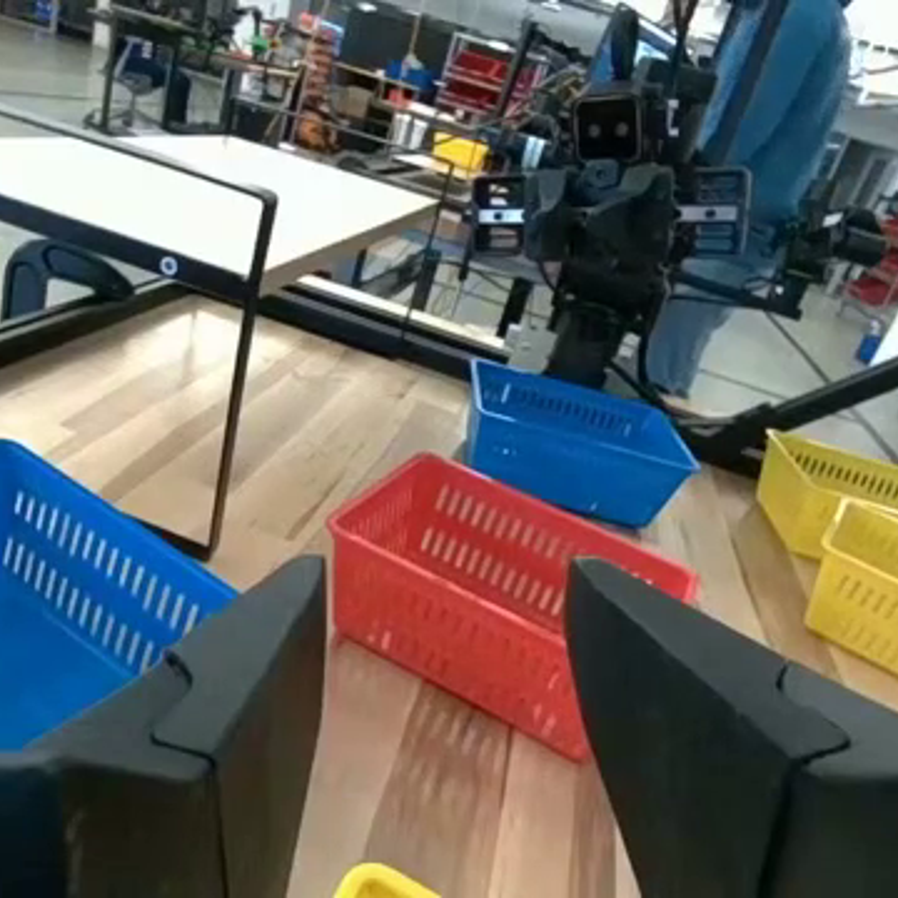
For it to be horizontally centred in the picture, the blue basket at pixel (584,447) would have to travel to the left.
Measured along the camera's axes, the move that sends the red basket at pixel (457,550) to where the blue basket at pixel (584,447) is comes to 9 cm to the right, 6 cm up and 9 cm forward.
